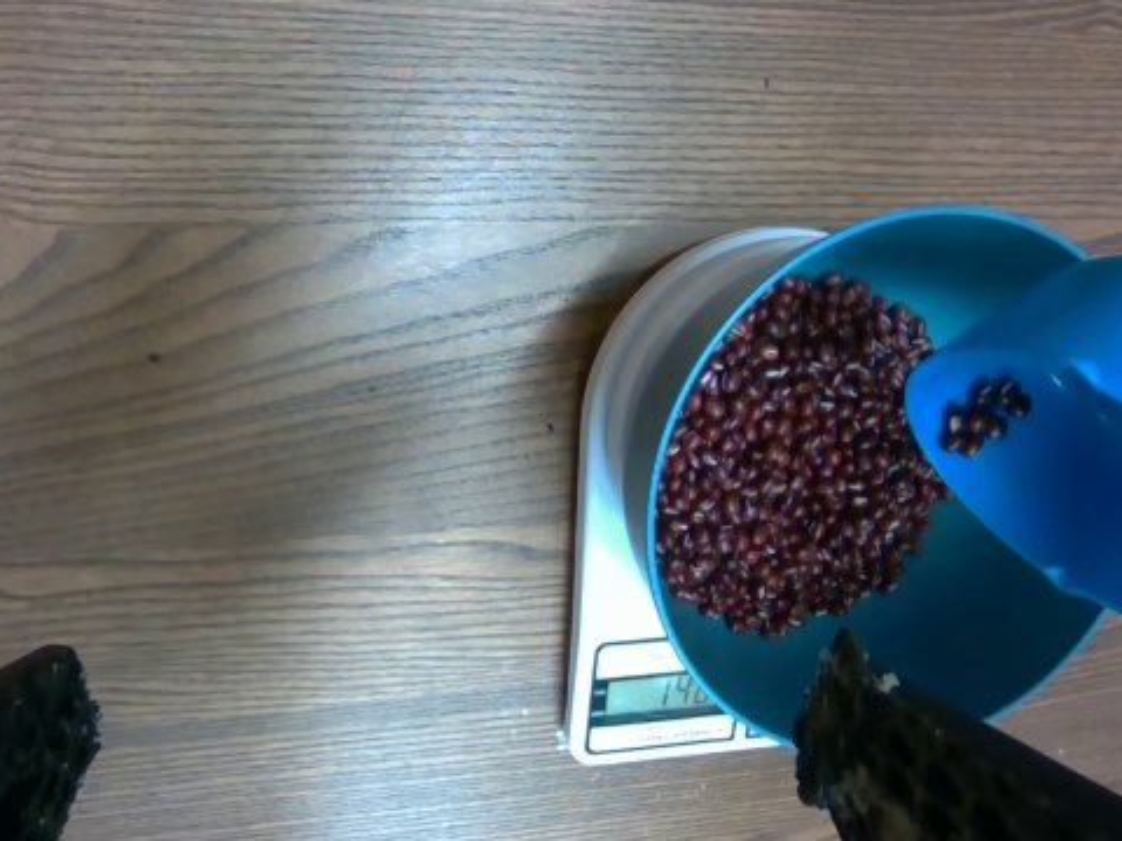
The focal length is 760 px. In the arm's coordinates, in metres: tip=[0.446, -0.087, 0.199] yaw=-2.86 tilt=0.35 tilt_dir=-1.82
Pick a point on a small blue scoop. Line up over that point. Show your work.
Small blue scoop: at (1085, 487)
Spot straight below the gripper: (362, 428)
Error right in the image: about 0.161 m
Error up in the image: about 0.006 m (measured parallel to the ground, though from here the point appears below the landing spot)
Image right, in the arm's axes = (cos(yaw), sin(yaw)) = (cos(-2.86), sin(-2.86)) = (-0.961, -0.278)
Image up, in the arm's axes = (-sin(yaw), cos(yaw)) = (0.278, -0.961)
Move = error right * image right + error up * image up = 0.161 * (-0.961, -0.278) + 0.006 * (0.278, -0.961) = (-0.153, -0.051) m
Goal = tip + move = (0.446, -0.087) + (-0.153, -0.051) = (0.293, -0.138) m
Distance to move = sqrt((-0.153)^2 + (-0.051)^2) = 0.161 m
Lined up before moving (within 0.02 m)? 0.161 >= 0.02, so no
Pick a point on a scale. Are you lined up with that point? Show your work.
Scale: at (639, 711)
Spot straight below the gripper: (362, 428)
Error right in the image: about 0.113 m
Error up in the image: about -0.120 m
Image right, in the arm's axes = (cos(yaw), sin(yaw)) = (cos(-2.86), sin(-2.86)) = (-0.961, -0.278)
Image up, in the arm's axes = (-sin(yaw), cos(yaw)) = (0.278, -0.961)
Move = error right * image right + error up * image up = 0.113 * (-0.961, -0.278) + (-0.120) * (0.278, -0.961) = (-0.142, 0.084) m
Goal = tip + move = (0.446, -0.087) + (-0.142, 0.084) = (0.304, -0.003) m
Distance to move = sqrt((-0.142)^2 + 0.084^2) = 0.165 m
Lined up (within 0.02 m)? 0.165 >= 0.02, so no
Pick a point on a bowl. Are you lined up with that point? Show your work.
Bowl: at (978, 629)
Spot straight below the gripper: (362, 428)
Error right in the image: about 0.207 m
Error up in the image: about -0.062 m
Image right, in the arm's axes = (cos(yaw), sin(yaw)) = (cos(-2.86), sin(-2.86)) = (-0.961, -0.278)
Image up, in the arm's axes = (-sin(yaw), cos(yaw)) = (0.278, -0.961)
Move = error right * image right + error up * image up = 0.207 * (-0.961, -0.278) + (-0.062) * (0.278, -0.961) = (-0.216, 0.002) m
Goal = tip + move = (0.446, -0.087) + (-0.216, 0.002) = (0.230, -0.085) m
Distance to move = sqrt((-0.216)^2 + 0.002^2) = 0.216 m
Lined up (within 0.02 m)? 0.216 >= 0.02, so no
